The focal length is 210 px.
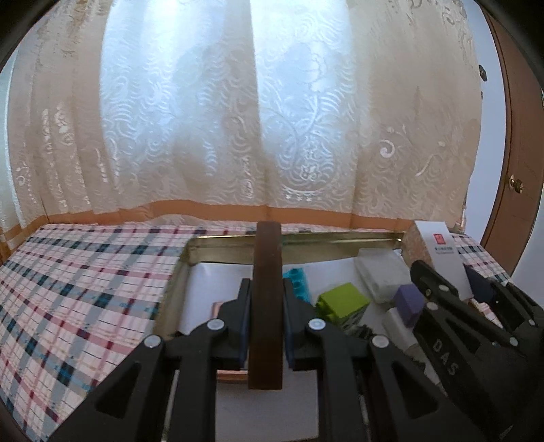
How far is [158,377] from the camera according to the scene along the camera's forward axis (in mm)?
51

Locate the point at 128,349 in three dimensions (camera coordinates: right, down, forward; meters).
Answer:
(-0.130, 0.110, 0.141)

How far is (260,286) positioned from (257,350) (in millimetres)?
33

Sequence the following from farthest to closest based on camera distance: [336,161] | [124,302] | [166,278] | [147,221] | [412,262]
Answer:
[147,221]
[336,161]
[166,278]
[124,302]
[412,262]

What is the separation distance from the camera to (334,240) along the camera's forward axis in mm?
251

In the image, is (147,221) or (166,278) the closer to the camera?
(166,278)

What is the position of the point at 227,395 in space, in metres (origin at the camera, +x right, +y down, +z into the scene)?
(-0.029, 0.120, 0.117)

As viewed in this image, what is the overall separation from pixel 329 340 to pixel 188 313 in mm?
153

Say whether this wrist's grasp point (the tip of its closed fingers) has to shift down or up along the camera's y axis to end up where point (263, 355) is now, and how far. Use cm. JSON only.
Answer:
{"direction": "down", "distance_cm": 2.3}

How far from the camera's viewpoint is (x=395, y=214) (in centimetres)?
34.3

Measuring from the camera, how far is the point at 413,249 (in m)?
0.143

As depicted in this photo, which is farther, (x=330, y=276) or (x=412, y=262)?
(x=330, y=276)

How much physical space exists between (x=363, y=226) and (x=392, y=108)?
22.1 centimetres

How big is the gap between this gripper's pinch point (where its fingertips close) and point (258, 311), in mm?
32

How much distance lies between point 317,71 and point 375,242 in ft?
0.831

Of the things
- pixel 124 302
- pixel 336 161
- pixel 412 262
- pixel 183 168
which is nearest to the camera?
pixel 412 262

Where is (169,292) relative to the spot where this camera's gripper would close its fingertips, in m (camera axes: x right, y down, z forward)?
(-0.081, 0.016, 0.027)

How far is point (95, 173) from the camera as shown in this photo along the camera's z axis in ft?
0.936

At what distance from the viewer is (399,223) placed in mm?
351

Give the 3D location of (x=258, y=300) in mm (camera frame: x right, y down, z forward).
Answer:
(-4, 34, 102)

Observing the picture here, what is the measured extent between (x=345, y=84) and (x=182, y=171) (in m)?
0.291

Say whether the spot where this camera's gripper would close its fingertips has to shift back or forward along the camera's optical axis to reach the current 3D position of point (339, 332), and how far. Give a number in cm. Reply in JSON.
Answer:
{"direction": "back", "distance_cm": 5.7}

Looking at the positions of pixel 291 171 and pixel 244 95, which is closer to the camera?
pixel 244 95

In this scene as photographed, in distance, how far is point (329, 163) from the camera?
0.295 m

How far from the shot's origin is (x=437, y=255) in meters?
0.118

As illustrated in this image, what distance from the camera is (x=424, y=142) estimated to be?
257 mm
